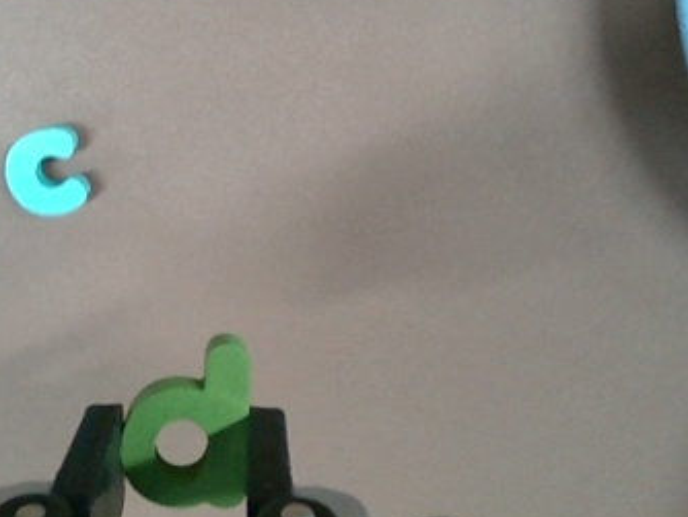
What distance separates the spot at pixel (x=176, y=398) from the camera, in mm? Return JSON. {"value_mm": 149}
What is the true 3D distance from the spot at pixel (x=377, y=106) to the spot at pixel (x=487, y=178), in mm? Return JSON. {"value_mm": 39}
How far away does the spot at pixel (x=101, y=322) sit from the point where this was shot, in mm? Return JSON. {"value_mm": 237}
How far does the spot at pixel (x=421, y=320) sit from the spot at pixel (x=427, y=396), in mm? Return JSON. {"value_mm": 25}
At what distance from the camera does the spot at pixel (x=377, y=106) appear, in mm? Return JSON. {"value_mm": 228}
